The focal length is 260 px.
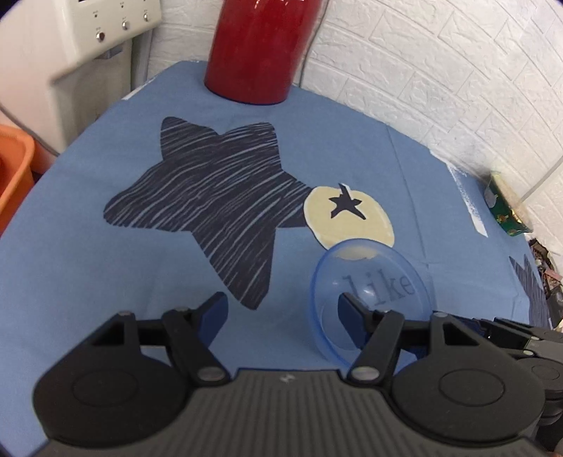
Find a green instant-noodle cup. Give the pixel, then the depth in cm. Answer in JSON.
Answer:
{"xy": [507, 207], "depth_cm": 39.8}

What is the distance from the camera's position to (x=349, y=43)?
34.8cm

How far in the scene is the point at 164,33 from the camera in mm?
337

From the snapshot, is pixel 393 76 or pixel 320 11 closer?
pixel 320 11

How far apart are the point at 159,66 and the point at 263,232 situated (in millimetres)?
443

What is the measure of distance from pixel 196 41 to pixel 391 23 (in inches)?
13.42

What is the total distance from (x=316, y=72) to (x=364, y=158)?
0.646ft

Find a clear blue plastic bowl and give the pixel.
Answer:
[373,281]

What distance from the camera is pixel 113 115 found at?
9.45 inches

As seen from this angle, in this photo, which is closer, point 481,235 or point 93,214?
point 93,214

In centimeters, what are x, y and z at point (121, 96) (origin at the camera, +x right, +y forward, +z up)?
(-34.5, 39.5, 27.9)

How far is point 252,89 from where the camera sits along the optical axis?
1.059 ft

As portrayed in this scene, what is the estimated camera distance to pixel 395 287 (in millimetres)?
235

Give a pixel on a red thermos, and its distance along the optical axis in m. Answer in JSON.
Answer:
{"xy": [260, 46], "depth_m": 0.277}

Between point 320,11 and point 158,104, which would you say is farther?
point 320,11

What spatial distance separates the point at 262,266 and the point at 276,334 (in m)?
0.054

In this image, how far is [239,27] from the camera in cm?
25.6

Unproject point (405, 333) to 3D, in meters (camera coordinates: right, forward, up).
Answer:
(0.045, 0.091, -0.039)

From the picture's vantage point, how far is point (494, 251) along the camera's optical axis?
0.358 metres

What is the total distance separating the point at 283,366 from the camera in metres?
0.164
